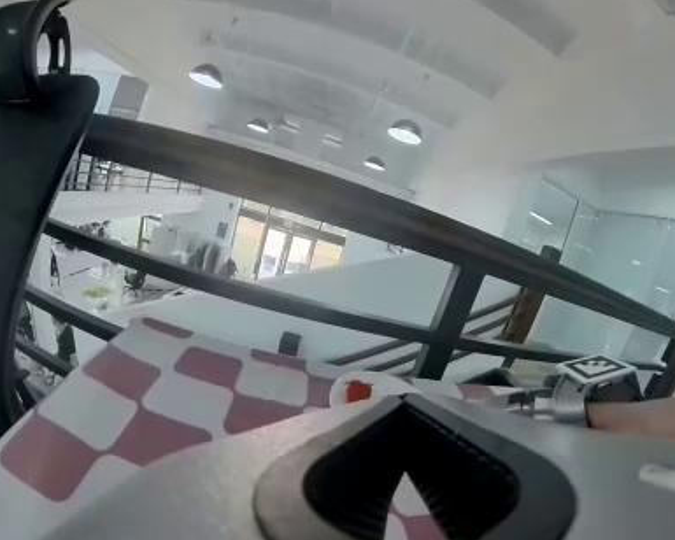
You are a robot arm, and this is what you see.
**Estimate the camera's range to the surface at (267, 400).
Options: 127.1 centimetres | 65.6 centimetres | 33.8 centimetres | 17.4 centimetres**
33.8 centimetres

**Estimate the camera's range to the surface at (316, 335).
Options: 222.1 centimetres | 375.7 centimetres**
222.1 centimetres

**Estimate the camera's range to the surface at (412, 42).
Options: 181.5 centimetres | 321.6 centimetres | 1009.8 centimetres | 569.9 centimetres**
321.6 centimetres

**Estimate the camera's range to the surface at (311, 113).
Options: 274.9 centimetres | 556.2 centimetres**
556.2 centimetres

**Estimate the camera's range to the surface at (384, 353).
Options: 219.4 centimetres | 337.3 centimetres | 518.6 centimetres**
219.4 centimetres

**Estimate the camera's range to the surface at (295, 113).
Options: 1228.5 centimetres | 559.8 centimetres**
559.8 centimetres

